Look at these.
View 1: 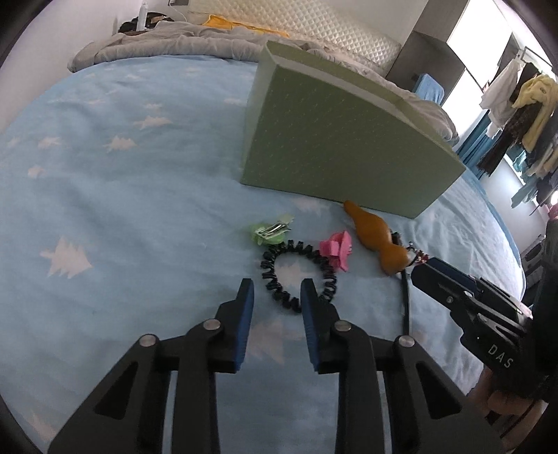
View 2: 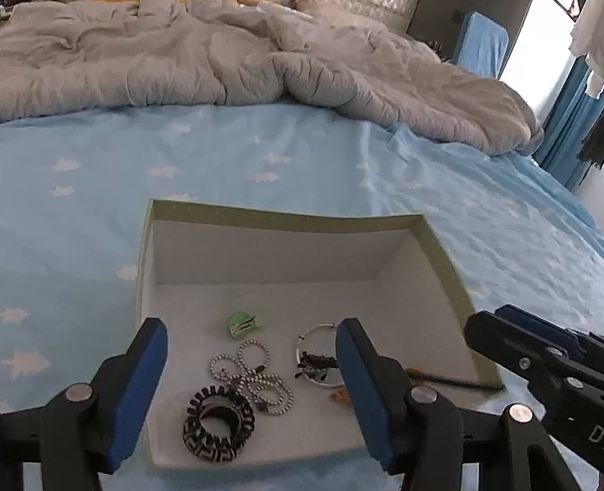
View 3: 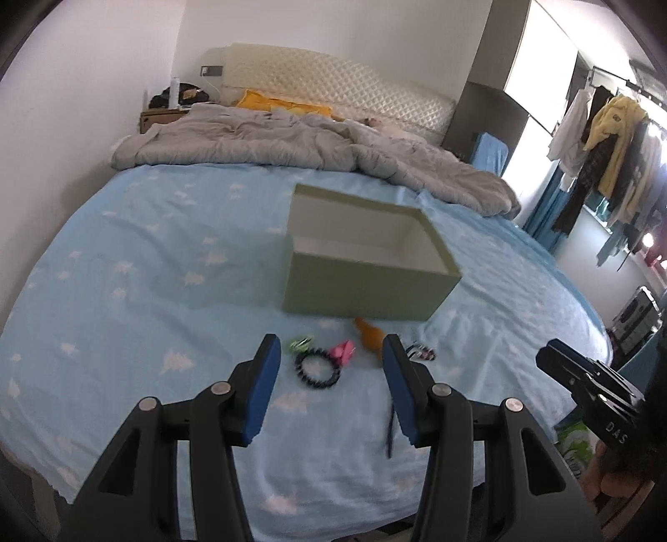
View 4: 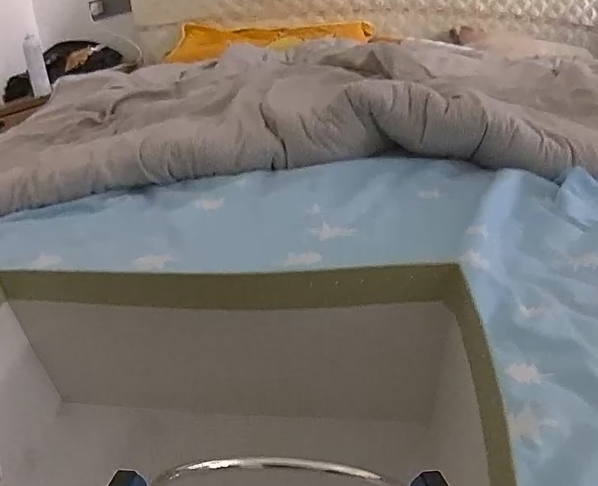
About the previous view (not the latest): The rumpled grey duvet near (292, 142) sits 75.2cm from the camera.
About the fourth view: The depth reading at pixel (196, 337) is 22.4cm.
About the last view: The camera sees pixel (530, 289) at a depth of 35.6cm.
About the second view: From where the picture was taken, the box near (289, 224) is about 26.9cm away.
